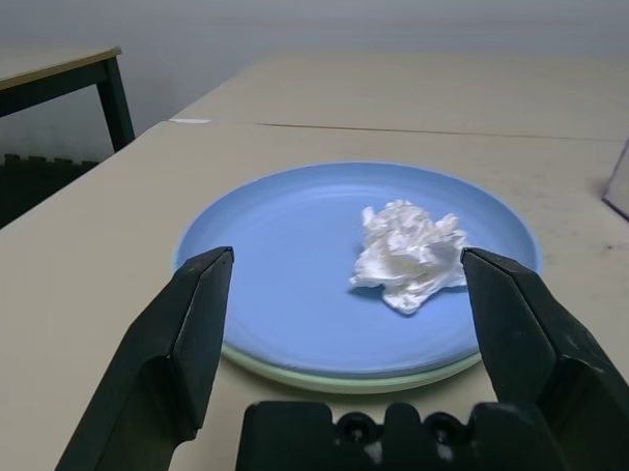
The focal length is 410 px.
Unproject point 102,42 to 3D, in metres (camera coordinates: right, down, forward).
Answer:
(-0.749, -0.681, 1.443)

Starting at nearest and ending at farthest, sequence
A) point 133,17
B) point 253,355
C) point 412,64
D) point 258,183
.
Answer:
point 253,355
point 258,183
point 412,64
point 133,17

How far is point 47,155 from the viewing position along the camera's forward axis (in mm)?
1791

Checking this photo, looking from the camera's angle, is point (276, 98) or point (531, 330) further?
point (276, 98)

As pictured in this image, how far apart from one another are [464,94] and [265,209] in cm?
46.2

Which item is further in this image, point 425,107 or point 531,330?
point 425,107

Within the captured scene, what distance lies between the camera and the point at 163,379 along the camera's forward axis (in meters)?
0.078

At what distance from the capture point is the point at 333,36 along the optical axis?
4.290 feet

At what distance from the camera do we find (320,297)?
211mm

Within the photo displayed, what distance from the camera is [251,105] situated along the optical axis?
1.888ft

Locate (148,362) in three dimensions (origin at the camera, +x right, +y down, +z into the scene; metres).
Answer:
(-0.030, 0.023, 0.075)

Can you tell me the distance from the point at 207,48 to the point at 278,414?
1535 mm

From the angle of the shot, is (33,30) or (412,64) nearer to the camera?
(412,64)

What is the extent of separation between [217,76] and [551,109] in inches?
46.72

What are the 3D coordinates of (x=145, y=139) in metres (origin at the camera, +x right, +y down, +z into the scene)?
(-0.186, -0.107, 0.453)

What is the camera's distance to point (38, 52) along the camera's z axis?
98.9 centimetres

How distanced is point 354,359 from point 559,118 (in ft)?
1.587

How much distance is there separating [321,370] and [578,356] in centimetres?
9.9

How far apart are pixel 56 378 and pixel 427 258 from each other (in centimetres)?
17.6

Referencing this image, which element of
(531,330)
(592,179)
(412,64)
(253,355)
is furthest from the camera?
(412,64)

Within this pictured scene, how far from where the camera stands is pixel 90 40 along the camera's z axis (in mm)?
1445

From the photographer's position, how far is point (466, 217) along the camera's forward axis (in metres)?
0.249

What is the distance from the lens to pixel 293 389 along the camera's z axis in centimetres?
17.5
